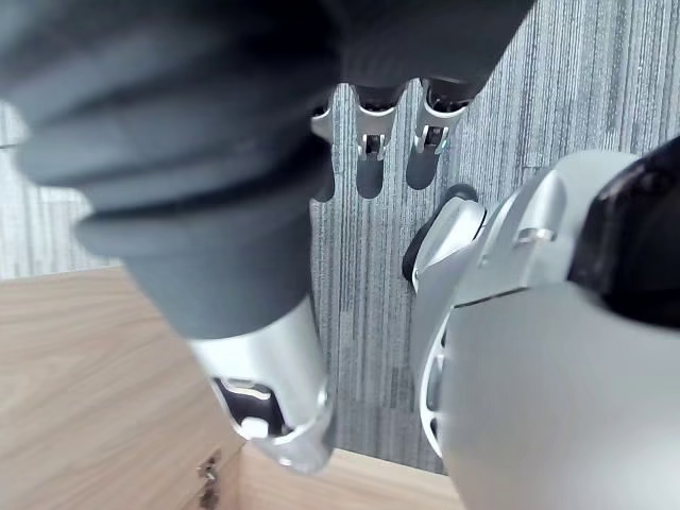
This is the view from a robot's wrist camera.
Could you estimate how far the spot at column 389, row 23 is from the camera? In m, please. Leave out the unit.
0.049
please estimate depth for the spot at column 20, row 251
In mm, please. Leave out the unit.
1012
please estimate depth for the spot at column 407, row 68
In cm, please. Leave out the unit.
6.2
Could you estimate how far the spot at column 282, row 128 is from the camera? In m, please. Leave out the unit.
0.041
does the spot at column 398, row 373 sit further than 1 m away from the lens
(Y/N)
N
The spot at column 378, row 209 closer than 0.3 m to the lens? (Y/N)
N
